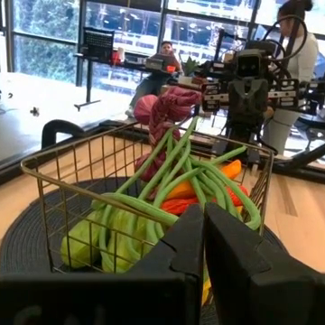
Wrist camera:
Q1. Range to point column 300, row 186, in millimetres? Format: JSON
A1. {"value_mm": 667}

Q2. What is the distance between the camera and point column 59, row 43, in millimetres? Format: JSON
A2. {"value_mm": 4236}

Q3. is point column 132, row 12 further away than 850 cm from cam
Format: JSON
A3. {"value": false}

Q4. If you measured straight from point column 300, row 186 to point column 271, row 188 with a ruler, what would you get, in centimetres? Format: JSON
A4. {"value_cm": 9.5}

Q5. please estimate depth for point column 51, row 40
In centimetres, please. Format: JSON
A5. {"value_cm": 425.1}

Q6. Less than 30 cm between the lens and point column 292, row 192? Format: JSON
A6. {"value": false}

